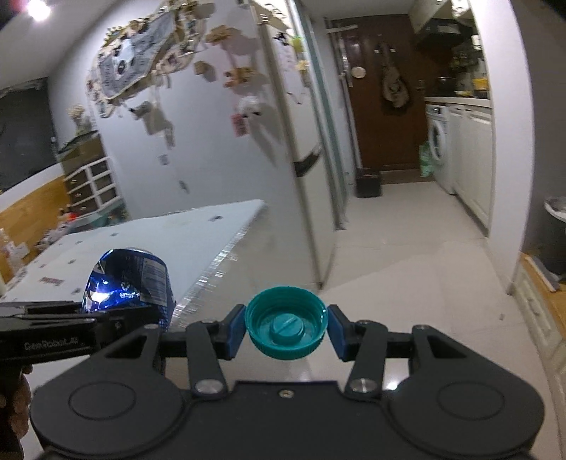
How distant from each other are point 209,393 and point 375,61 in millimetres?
3275

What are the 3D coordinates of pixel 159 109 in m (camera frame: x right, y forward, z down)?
(-0.667, 1.093, -0.699)

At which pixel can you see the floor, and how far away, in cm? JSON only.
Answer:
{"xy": [407, 248], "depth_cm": 162.2}

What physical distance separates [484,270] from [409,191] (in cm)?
136.5

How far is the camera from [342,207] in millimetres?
2119

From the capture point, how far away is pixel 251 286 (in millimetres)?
510

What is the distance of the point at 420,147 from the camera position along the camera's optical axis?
8.387ft

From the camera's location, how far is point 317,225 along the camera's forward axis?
1.403 m

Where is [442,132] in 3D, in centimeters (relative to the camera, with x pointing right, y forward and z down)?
(138.9, 194.7, -103.1)

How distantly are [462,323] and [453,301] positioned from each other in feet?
0.516

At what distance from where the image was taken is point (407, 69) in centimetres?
227.7

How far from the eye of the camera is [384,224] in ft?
6.447

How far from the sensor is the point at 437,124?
2002 millimetres

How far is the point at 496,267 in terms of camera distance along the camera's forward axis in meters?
1.184

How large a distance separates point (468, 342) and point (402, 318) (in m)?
0.354

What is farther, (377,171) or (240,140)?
(377,171)

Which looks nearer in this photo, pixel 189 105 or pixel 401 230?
pixel 189 105

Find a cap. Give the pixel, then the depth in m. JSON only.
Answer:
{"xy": [286, 327], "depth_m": 0.128}

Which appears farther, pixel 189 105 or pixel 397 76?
pixel 397 76
